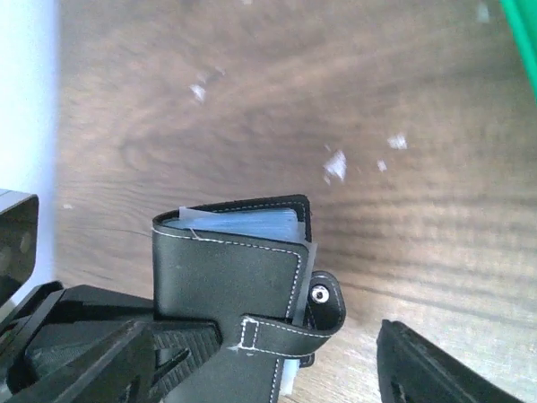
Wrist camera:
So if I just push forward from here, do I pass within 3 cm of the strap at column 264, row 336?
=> nope
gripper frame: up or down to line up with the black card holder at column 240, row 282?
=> down
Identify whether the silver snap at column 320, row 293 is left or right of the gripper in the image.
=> right
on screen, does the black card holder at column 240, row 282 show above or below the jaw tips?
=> above
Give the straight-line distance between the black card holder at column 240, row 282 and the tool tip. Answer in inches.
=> 2.6 in
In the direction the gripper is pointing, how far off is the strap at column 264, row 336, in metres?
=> 0.056 m
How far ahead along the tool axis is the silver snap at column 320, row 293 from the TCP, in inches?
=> 2.9 in
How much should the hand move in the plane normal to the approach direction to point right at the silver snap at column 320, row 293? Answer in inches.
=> 1.1 in to the right and 1.6 in down
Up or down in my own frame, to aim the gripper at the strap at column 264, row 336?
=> down
